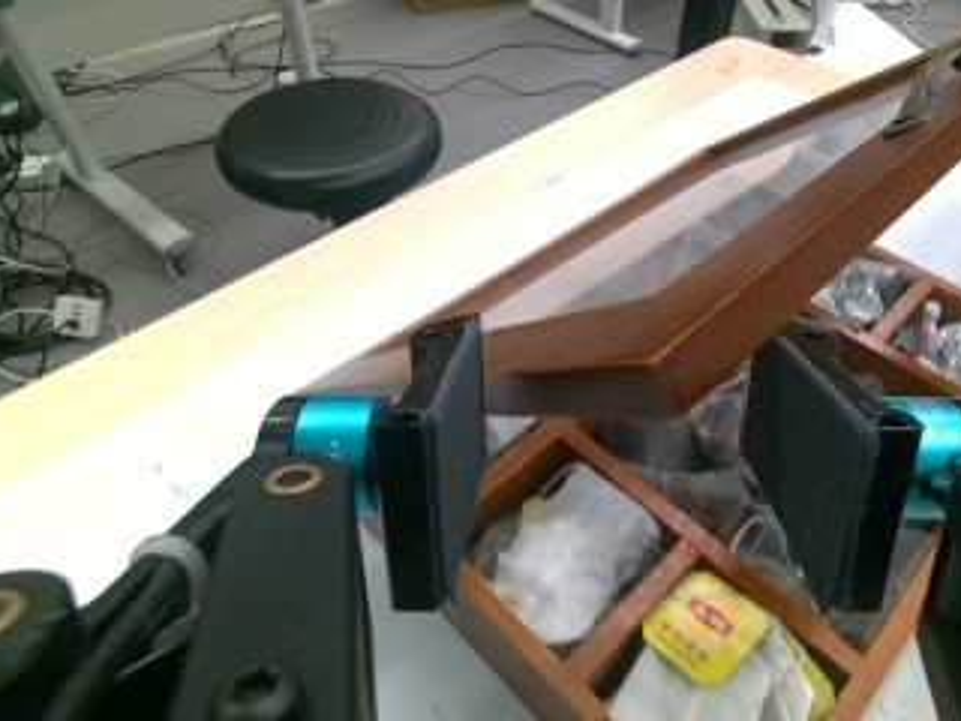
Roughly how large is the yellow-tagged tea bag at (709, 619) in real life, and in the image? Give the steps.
True span ~ 2.9 cm
Endpoints: (674, 661), (735, 590)
Span in pixels = sqrt((735 - 674)**2 + (661 - 590)**2) = 94 px
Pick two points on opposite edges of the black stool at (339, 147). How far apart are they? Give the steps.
True span ~ 28.9 cm
Endpoints: (231, 115), (424, 173)
Span in pixels = sqrt((424 - 231)**2 + (173 - 115)**2) = 202 px
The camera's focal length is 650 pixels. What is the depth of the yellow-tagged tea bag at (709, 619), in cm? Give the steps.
Distance = focal length * true span / span in pixels = 650 * 2.9 / 94 = 20.1 cm
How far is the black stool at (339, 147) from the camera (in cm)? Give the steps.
Distance = focal length * true span / span in pixels = 650 * 28.9 / 202 = 93.0 cm
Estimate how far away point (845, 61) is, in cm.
195.8
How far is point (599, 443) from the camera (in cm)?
24.7
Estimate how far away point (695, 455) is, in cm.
23.9
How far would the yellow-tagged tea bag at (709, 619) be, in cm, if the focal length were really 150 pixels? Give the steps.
Distance = focal length * true span / span in pixels = 150 * 2.9 / 94 = 4.6 cm
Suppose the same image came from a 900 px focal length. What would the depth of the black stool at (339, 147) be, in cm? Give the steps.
Distance = focal length * true span / span in pixels = 900 * 28.9 / 202 = 128.8 cm
